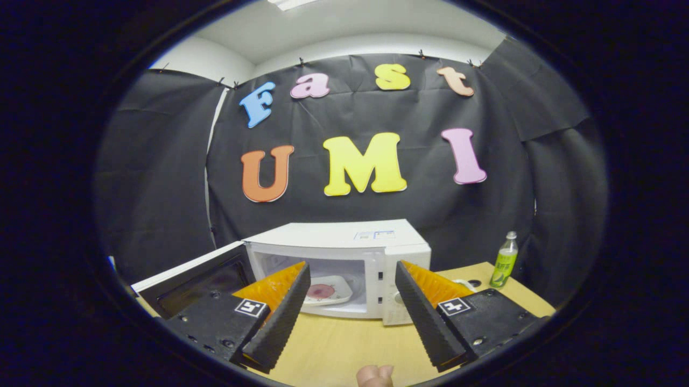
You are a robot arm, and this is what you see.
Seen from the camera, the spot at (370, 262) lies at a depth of 13in.
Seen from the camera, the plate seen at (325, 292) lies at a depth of 17in.
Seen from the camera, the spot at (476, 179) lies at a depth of 25in.
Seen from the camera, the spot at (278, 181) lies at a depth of 31in.
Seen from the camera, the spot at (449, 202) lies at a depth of 26in.
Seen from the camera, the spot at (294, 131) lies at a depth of 32in.
